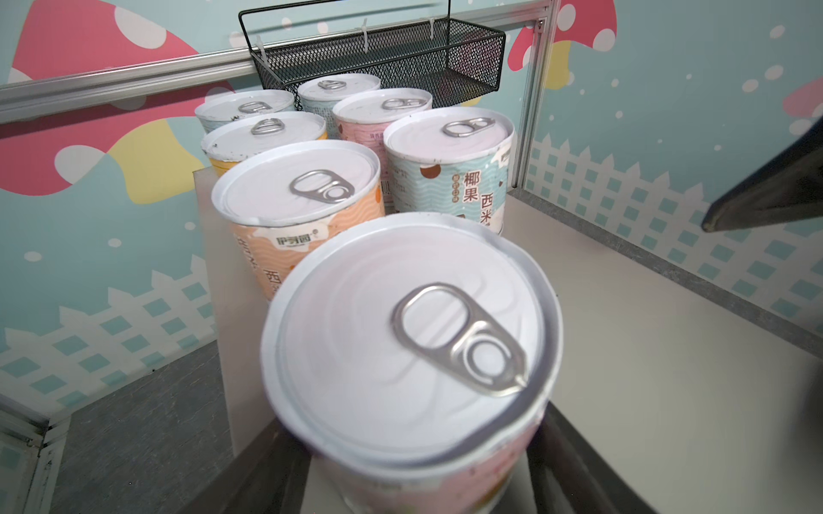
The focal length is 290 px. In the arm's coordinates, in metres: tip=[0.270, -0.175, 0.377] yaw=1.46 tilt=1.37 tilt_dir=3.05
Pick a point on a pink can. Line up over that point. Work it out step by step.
Pink can: at (409, 339)
Going straight down, the gripper lands at: (414, 413)
Offset right in the picture ~ 0.002 m
Offset up in the picture ~ -0.001 m
Picture right, in the arm's axes = (cos(yaw), sin(yaw)) = (cos(1.46), sin(1.46)) = (0.111, 0.994)
Picture up, in the arm's axes = (-sin(yaw), cos(yaw)) = (-0.994, 0.111)
Move = offset right * picture right + offset up * picture up = 0.002 * (0.111, 0.994) + (-0.001) * (-0.994, 0.111) = (0.001, 0.002) m
New position = tip + move = (0.270, -0.175) + (0.001, 0.002) = (0.271, -0.173) m
Distance to move = sqrt(0.001**2 + 0.002**2) = 0.002 m
Lined up to begin with (within 0.02 m)? 0.002 < 0.02, so yes
